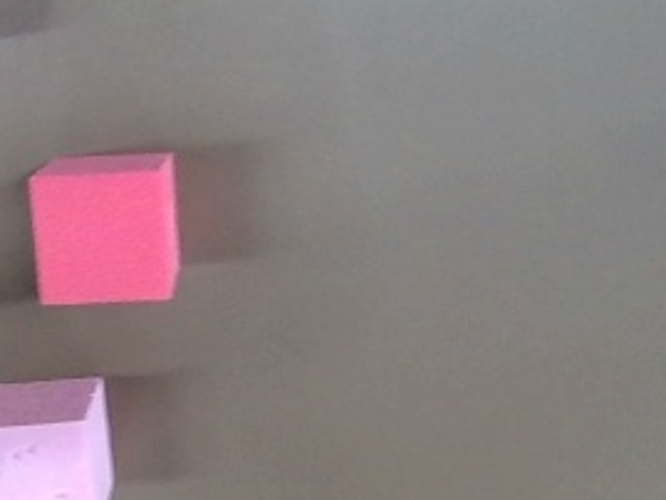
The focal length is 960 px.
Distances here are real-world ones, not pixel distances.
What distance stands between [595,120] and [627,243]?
68mm

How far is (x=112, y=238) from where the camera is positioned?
426mm

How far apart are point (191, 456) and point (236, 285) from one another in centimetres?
10.0

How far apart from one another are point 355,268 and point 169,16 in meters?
0.159

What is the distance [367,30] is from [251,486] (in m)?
0.252

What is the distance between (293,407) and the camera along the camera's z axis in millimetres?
519

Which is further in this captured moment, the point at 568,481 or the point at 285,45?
the point at 568,481

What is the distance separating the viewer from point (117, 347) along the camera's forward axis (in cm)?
50.2

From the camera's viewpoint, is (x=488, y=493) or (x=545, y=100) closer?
(x=545, y=100)

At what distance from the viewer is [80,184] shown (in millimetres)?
418

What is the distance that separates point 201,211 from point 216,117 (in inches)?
1.92

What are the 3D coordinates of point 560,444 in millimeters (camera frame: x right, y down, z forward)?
(124, 107, 539)

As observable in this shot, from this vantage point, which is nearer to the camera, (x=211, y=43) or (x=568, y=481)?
(x=211, y=43)

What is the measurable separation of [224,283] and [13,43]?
160mm

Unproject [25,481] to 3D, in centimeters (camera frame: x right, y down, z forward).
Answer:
(-14.9, 11.3, 45.3)

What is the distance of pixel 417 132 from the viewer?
1.603 feet

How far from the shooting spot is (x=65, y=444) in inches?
17.74

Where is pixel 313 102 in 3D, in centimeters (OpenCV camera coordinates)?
(-1.1, -7.3, 48.0)

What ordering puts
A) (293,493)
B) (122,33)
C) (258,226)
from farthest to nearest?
(293,493) > (258,226) > (122,33)

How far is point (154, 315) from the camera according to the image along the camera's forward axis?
0.499 m

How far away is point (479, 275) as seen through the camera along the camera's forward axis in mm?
510

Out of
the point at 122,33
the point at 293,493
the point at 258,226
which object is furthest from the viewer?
the point at 293,493

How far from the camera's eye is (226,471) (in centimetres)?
52.4
